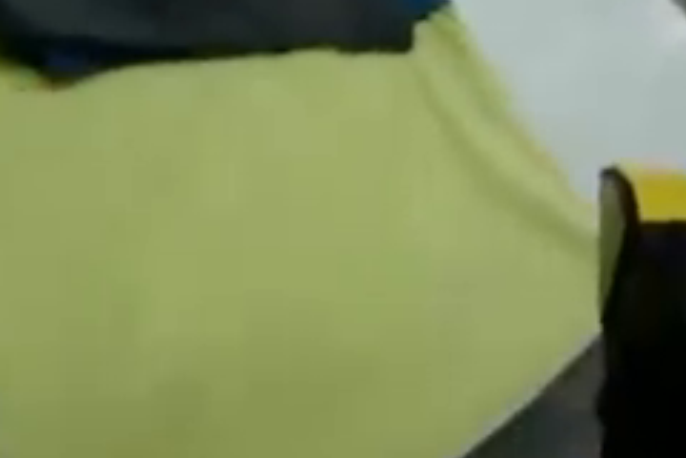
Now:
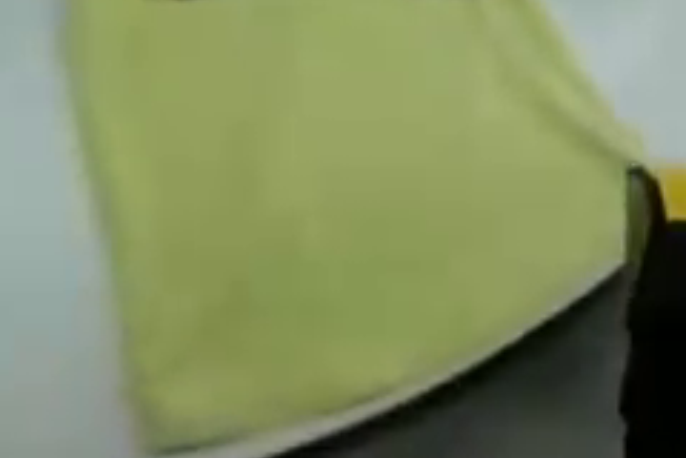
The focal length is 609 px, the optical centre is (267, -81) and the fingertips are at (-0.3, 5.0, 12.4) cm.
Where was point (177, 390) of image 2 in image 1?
out of view
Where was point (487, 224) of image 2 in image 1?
[427, 336]
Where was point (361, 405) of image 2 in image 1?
out of view
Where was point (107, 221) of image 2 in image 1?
out of view
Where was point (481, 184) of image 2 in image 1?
[420, 289]
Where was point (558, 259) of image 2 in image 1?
[510, 360]
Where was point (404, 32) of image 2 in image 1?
[329, 108]
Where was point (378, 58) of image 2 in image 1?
[298, 149]
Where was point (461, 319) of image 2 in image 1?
[396, 447]
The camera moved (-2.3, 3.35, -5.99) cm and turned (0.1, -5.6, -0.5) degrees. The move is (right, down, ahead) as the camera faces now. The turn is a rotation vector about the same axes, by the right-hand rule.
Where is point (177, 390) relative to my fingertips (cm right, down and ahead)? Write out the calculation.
Same point in image 1: out of view, so can't triangulate
Depth by eye ≈ 17.1 cm
Right of the camera ≈ -3.3 cm
Down from the camera ≈ 17.2 cm
Offset = (right, down, depth) - fingertips = (-3.3, 17.2, 17.1) - (-0.3, 5.0, 12.4) = (-3.0, 12.2, 4.7) cm
Between the fingers? no
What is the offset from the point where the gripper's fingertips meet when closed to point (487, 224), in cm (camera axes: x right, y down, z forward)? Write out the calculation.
Same point in image 1: (427, 336)
Lens distortion: too large to triangulate
Depth by eye ≈ 27.9 cm
Right of the camera ≈ 11.7 cm
Down from the camera ≈ 16.2 cm
Offset = (right, down, depth) - fingertips = (11.7, 16.2, 27.9) - (-0.3, 5.0, 12.4) = (12.0, 11.2, 15.5) cm
Between the fingers? no
